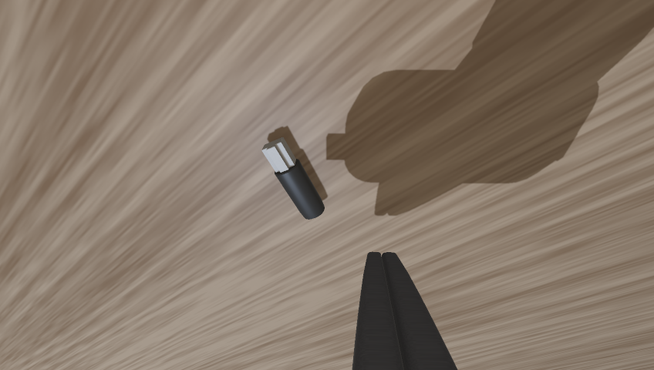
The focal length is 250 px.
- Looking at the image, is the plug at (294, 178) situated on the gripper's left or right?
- Left.
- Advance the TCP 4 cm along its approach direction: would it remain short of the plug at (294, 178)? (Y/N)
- N.
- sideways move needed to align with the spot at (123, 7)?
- 11.5 cm to the left.
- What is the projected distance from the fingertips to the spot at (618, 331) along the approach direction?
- About 3.4 cm.
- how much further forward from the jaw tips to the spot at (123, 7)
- About 3.2 cm.
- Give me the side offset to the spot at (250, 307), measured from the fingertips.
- 10.5 cm to the left.
